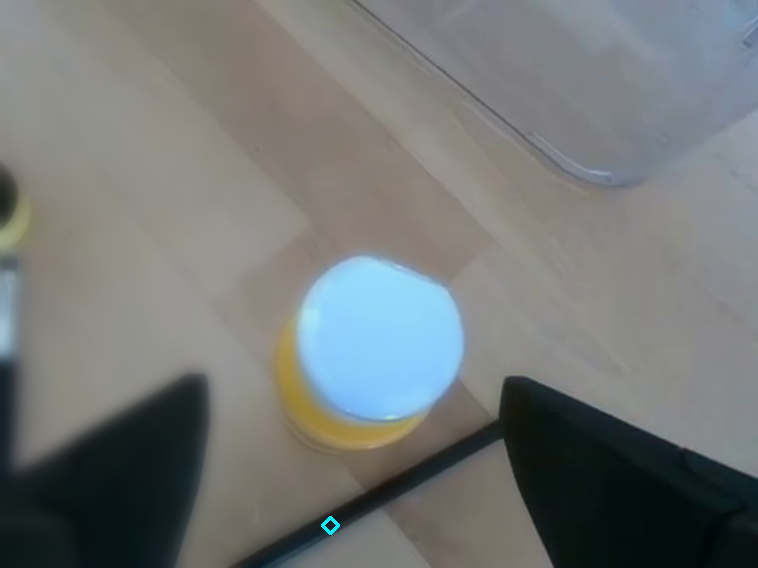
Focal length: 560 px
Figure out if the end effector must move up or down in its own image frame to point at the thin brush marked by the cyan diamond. down
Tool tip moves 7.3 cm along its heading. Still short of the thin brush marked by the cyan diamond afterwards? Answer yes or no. no
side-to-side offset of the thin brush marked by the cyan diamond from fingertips left by 0.5 cm
